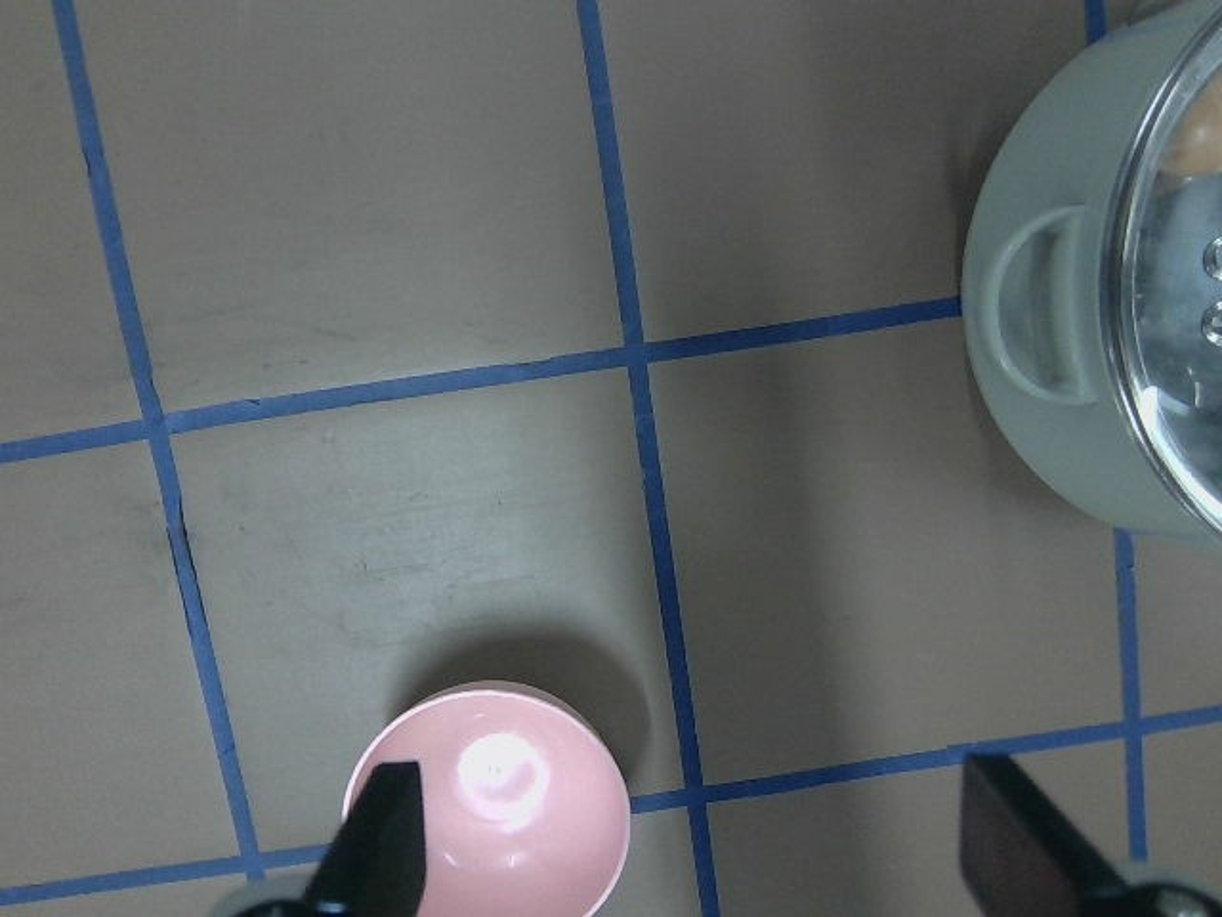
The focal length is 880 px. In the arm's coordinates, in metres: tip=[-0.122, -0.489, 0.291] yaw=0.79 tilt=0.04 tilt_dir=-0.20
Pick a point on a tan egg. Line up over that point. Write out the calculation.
Tan egg: at (1194, 151)
Where the gripper would land: (628, 496)
Error right in the image ≈ 0.199 m
Error up in the image ≈ 0.144 m
Image right, in the arm's axes = (cos(yaw), sin(yaw)) = (cos(0.79), sin(0.79)) = (0.704, 0.710)
Image up, in the arm's axes = (-sin(yaw), cos(yaw)) = (-0.710, 0.704)
Move = error right × image right + error up × image up = 0.199 × (0.704, 0.710) + 0.144 × (-0.710, 0.704) = (0.038, 0.243) m
Goal = tip + move = (-0.122, -0.489) + (0.038, 0.243) = (-0.084, -0.246) m
Length of the move = √(0.038² + 0.243²) = 0.246 m
Lined up already (within 0.02 m)? 0.246 ≥ 0.02, so no
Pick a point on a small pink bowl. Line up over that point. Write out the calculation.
Small pink bowl: at (527, 812)
Where the gripper would land: (628, 496)
Error right in the image ≈ -0.055 m
Error up in the image ≈ -0.165 m
Image right, in the arm's axes = (cos(yaw), sin(yaw)) = (cos(0.79), sin(0.79)) = (0.704, 0.710)
Image up, in the arm's axes = (-sin(yaw), cos(yaw)) = (-0.710, 0.704)
Move = error right × image right + error up × image up = -0.055 × (0.704, 0.710) + (-0.165) × (-0.710, 0.704) = (0.078, -0.155) m
Goal = tip + move = (-0.122, -0.489) + (0.078, -0.155) = (-0.044, -0.644) m
Length of the move = √(0.078² + (-0.155)²) = 0.174 m
Lined up already (within 0.02 m)? 0.174 ≥ 0.02, so no
